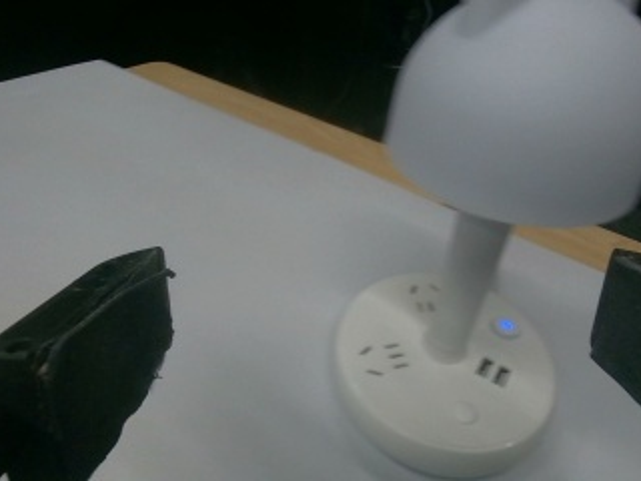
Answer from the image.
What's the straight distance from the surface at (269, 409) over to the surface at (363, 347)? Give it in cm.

About 6.0 cm, straight-line.

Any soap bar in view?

no

